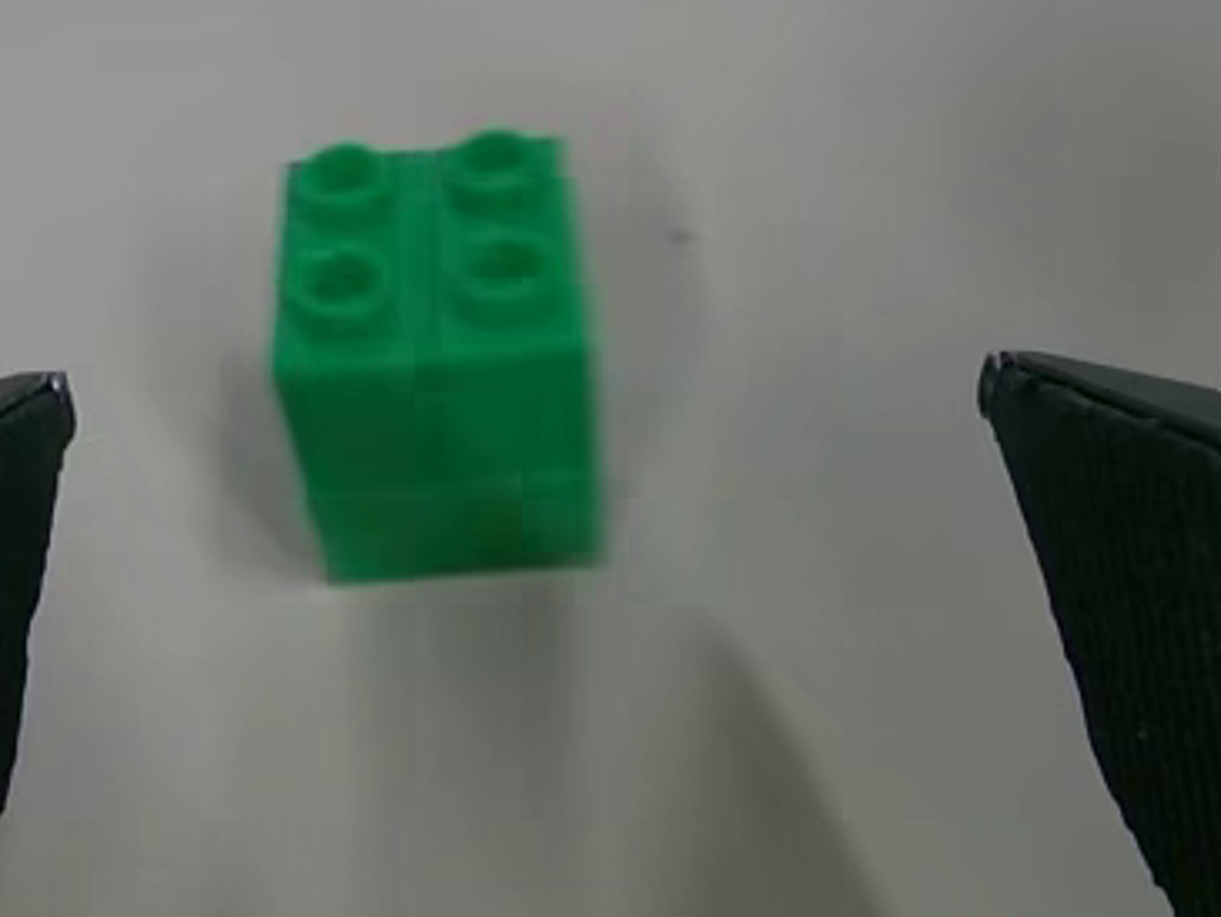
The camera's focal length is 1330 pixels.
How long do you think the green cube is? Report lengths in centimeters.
4.7 cm.

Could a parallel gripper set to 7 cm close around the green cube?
Yes.

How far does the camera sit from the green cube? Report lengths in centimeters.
12.6 cm.

